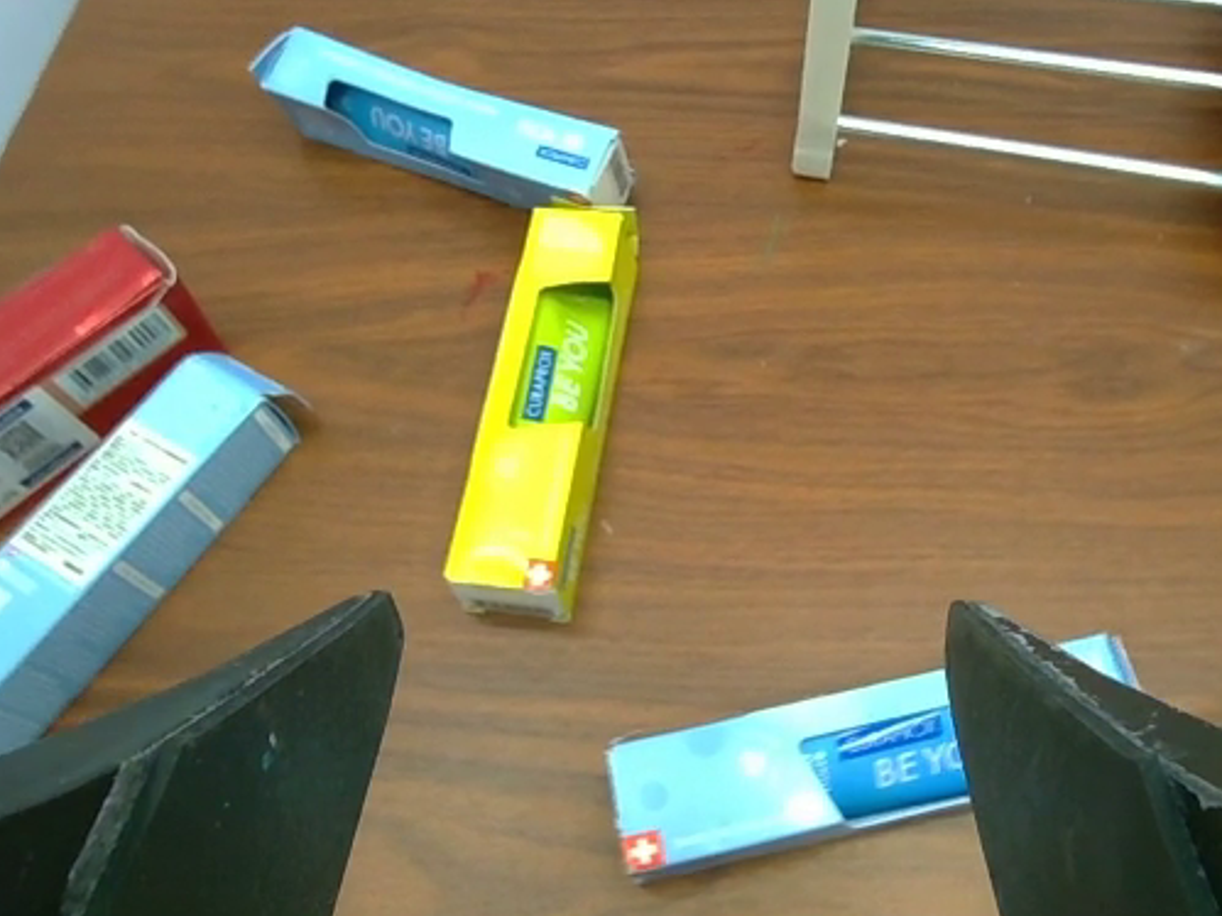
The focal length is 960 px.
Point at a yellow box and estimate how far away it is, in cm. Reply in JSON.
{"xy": [517, 542], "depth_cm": 31.1}
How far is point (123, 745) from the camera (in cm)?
8.8
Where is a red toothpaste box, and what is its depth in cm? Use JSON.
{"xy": [45, 371], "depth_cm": 33.0}
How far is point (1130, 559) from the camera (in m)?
0.345
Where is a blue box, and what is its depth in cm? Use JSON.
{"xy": [28, 633], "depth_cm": 29.9}
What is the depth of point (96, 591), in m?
0.310
